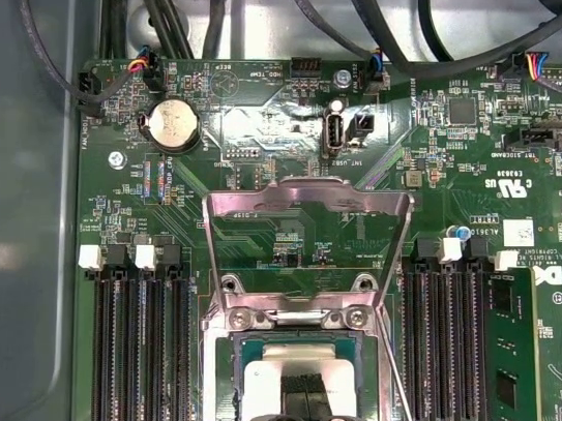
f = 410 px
How far back from the lens is the point at (493, 242), in metres? Roughly is fine.

about 0.17 m

Estimate how far from the lens the point at (254, 154) is. Measure in metres. Roughly is fine.

about 0.17 m

Taking depth into account, what's the distance between the point at (493, 242) and the point at (254, 154), in metres? Roughly is fine.

about 0.11 m

Tell me: the point at (128, 305) or the point at (7, 263), which is nearer the camera?

the point at (7, 263)

